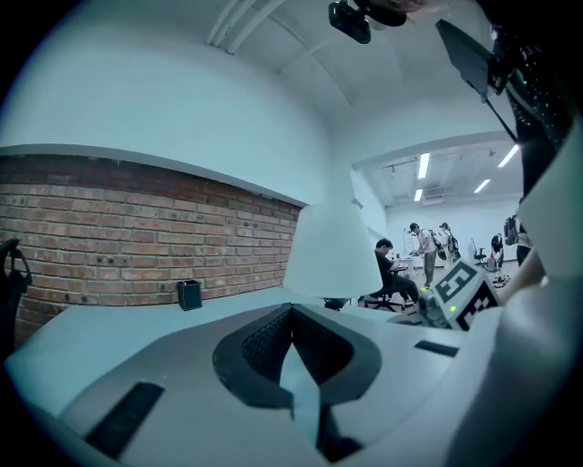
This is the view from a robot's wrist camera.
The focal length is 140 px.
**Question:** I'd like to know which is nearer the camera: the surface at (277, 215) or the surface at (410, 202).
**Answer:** The surface at (277, 215)

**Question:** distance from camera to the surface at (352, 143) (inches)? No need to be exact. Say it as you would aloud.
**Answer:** Sixty-four inches

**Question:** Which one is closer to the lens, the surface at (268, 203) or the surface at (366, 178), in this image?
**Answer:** The surface at (268, 203)

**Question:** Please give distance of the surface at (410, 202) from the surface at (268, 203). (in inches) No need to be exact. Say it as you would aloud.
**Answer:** Two hundred fifty-four inches

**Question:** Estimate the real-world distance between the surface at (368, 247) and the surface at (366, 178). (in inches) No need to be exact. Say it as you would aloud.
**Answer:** One hundred fifty-six inches

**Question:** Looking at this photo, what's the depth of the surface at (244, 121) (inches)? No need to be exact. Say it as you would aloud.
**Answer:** Thirty inches

